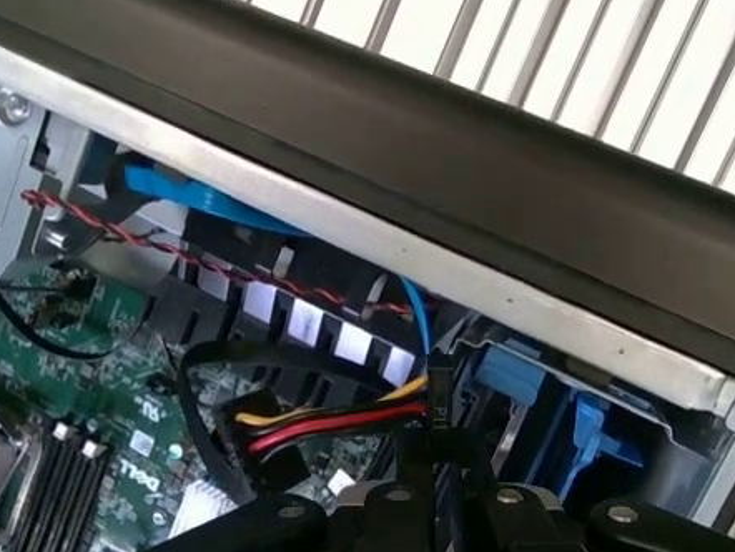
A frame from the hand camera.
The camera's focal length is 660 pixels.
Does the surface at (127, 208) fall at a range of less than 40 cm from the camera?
Yes.
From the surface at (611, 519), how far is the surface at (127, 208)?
~192 mm
